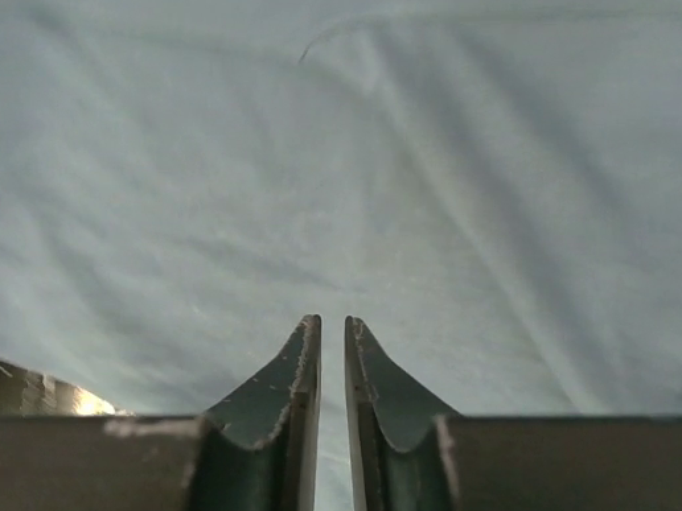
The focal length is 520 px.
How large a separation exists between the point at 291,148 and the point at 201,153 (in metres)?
0.049

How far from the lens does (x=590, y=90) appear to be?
207 millimetres

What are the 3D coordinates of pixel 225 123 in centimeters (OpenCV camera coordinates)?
(-5.7, -6.5, 25.5)

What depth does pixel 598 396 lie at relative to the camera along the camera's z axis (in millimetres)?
233

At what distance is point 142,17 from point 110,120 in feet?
0.180

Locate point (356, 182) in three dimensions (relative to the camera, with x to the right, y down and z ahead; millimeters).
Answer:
(7, -34, 243)

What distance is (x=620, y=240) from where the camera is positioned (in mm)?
217

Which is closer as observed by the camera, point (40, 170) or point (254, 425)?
point (254, 425)

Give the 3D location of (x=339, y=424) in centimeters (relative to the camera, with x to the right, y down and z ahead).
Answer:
(-0.1, 9.0, 27.4)

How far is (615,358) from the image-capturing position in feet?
0.747

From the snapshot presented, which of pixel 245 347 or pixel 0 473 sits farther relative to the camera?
pixel 245 347

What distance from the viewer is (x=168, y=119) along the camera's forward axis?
0.262m

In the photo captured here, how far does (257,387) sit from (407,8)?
18.6 centimetres

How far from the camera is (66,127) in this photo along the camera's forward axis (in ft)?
0.917

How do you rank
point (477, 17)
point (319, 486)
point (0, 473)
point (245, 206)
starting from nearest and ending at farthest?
point (0, 473) → point (477, 17) → point (245, 206) → point (319, 486)

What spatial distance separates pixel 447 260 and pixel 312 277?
0.067 meters

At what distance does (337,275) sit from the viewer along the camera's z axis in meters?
0.255

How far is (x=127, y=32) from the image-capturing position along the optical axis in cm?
25.9

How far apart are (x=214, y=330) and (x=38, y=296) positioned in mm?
119

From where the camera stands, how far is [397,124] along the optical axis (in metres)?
0.232

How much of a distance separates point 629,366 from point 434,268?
3.76 inches

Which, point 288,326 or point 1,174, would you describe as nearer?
point 288,326

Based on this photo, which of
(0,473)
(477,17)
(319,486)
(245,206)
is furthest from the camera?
(319,486)
